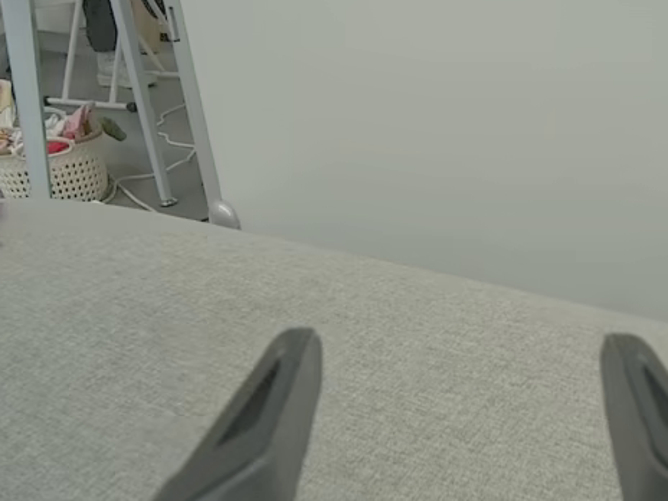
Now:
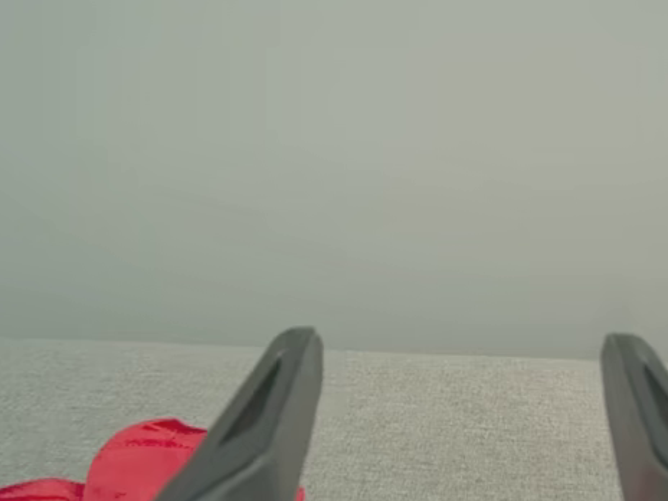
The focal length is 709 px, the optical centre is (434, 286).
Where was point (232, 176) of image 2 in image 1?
[598, 108]
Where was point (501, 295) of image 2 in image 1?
out of view
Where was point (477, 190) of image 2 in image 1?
out of view
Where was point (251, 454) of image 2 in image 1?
on the gripper
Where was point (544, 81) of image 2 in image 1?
out of view
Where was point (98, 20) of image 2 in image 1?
out of view
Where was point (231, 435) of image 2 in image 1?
on the gripper
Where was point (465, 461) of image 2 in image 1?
out of view
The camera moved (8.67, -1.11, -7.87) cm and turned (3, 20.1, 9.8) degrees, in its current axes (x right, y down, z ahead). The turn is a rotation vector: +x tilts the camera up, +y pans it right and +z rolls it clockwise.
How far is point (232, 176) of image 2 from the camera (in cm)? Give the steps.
In image 1: (598, 108)
Lens distortion: small
Without the rotation = (598, 108) rotated by (-3, -20.1, -9.8) degrees = (318, 145)
Disparity in x = 318 − 232 = 86 px
Pixels from centre = 318 − 434 = -116 px
Depth = (focal length × move right − pixels from centre × move ahead) ÷ disparity = (709 × 8.67 − (-116) × (-7.87)) ÷ 86 = (6147.03 − 912.92) ÷ 86 = 5234.11 ÷ 86 = 60.9 cm
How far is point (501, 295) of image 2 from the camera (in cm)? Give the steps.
In image 1: out of view, so can't triangulate
Estimated depth ≈ 61.0 cm
